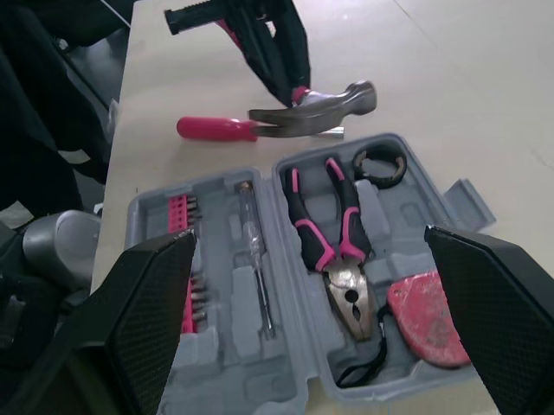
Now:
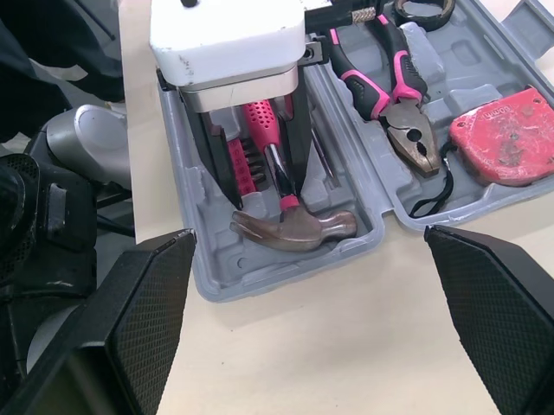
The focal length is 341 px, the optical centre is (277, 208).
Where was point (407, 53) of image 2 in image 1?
[357, 209]
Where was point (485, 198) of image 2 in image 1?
[412, 376]
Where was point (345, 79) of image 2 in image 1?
[298, 226]
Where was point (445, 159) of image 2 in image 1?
[381, 324]
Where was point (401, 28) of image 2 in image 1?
[355, 184]
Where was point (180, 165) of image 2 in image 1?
hidden
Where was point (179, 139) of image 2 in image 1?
hidden
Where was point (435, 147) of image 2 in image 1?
[370, 312]
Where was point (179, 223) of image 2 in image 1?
hidden
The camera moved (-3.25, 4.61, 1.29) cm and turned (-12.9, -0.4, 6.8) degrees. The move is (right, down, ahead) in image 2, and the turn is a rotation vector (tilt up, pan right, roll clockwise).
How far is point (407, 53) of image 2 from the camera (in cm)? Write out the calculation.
Same point in image 1: (357, 209)
Lens distortion: small
Without the rotation = (357, 209) rotated by (12.9, 0.4, -6.8) degrees = (357, 121)
Shift in y = 121 − 53 = 68 px
Pixels from centre = 121 − 208 = -87 px
Depth = (focal length × move down − pixels from centre × move ahead) ÷ shift = (341 × 4.61 − (-87) × 1.29) ÷ 68 = (1572.01 − (-112.23)) ÷ 68 = 1684.24 ÷ 68 = 24.8 cm
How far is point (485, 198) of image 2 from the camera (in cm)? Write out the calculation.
Same point in image 1: (412, 376)
Lens distortion: small
Without the rotation = (412, 376) rotated by (12.9, 0.4, -6.8) degrees = (418, 274)
Shift in y = 274 − 198 = 76 px
Pixels from centre = 274 − 208 = 66 px
Depth = (focal length × move down − pixels from centre × move ahead) ÷ shift = (341 × 4.61 − 66 × 1.29) ÷ 76 = (1572.01 − 85.14) ÷ 76 = 1486.87 ÷ 76 = 19.6 cm
